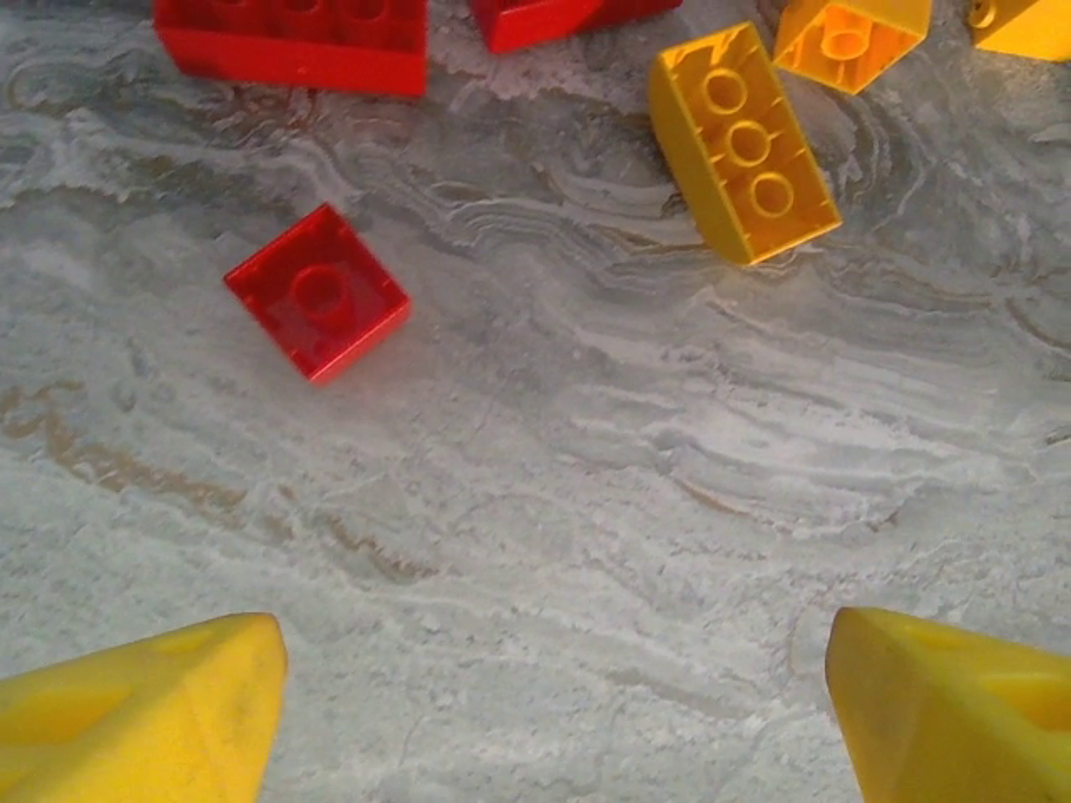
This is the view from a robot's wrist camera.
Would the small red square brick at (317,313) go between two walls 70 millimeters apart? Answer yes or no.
Yes.
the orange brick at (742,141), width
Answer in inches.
It measures about 1.5 inches.
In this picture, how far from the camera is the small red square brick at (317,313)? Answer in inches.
Close to 6.3 inches.
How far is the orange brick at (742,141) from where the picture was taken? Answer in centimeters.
Estimated at 18.8 centimeters.
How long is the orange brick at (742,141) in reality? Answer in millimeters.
64 millimeters, roughly.
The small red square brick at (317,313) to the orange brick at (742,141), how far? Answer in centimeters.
Around 12.8 centimeters, point to point.
